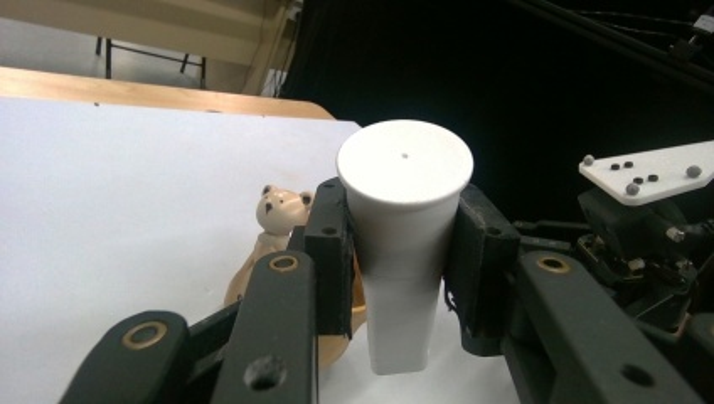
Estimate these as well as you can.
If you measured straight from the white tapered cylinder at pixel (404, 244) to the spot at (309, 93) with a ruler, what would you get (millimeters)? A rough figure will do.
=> ~1516 mm
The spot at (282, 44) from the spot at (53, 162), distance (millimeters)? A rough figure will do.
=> ~1618 mm
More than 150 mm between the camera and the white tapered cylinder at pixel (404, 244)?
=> no
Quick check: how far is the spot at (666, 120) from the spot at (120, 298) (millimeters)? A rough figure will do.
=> ~1175 mm
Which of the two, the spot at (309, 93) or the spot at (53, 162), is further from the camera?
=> the spot at (309, 93)
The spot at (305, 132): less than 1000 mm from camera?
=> yes
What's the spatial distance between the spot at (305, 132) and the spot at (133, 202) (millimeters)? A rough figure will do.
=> ~289 mm
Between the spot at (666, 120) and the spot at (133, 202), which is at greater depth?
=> the spot at (666, 120)
